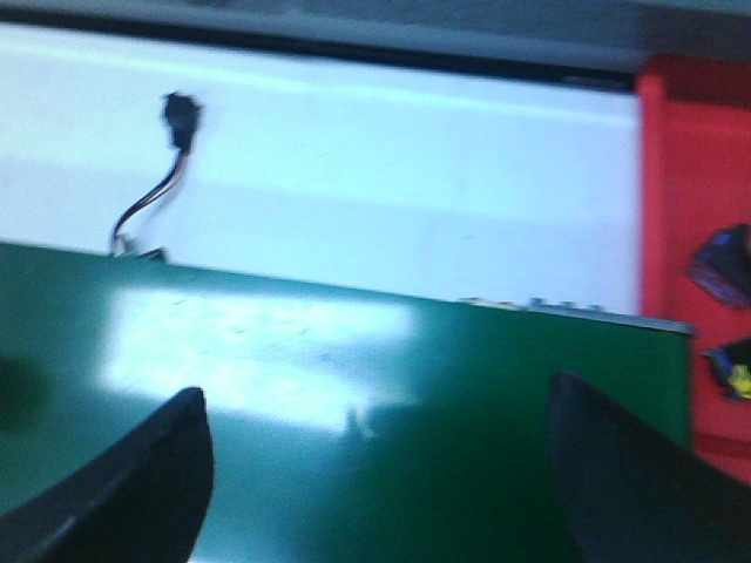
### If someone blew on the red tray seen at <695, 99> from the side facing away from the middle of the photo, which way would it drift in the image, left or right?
Left

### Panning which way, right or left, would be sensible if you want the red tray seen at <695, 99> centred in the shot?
Right

